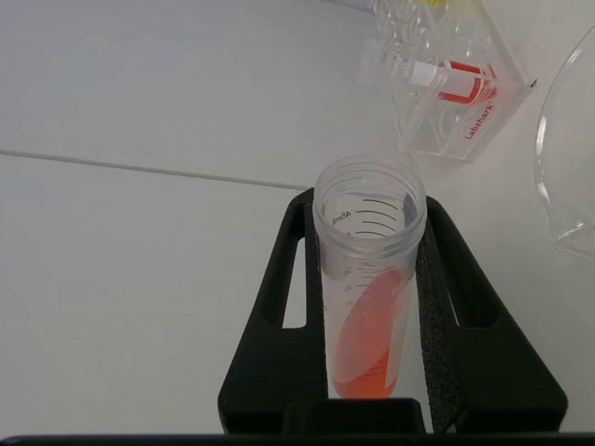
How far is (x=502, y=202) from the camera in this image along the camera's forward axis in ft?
1.072

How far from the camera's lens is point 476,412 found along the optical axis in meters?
0.061

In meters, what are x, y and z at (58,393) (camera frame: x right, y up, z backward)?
(-0.151, -0.108, -0.267)

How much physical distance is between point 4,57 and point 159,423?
36.6 cm

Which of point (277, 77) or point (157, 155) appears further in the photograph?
point (277, 77)

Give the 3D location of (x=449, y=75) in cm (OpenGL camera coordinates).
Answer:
(10.8, 10.5, -27.6)

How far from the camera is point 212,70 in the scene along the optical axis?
17.90 inches

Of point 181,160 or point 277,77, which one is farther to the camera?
point 277,77

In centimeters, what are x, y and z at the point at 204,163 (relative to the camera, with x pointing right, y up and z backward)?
(-8.7, 5.6, -38.4)

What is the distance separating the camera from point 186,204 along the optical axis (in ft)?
1.174

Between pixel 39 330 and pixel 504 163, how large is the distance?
374mm

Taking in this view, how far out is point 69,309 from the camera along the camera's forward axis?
0.962 feet

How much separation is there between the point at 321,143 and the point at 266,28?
0.648 feet

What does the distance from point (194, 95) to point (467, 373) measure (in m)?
0.418

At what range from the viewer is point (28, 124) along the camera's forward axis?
14.38 inches

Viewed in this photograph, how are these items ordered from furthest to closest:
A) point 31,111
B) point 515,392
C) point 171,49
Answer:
point 171,49
point 31,111
point 515,392

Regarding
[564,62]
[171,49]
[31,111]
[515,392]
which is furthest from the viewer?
[171,49]

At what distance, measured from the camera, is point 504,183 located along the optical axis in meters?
0.328

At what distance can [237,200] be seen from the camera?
0.374 meters

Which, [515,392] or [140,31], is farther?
[140,31]

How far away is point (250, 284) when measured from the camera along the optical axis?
337 millimetres

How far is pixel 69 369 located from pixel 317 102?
350 mm
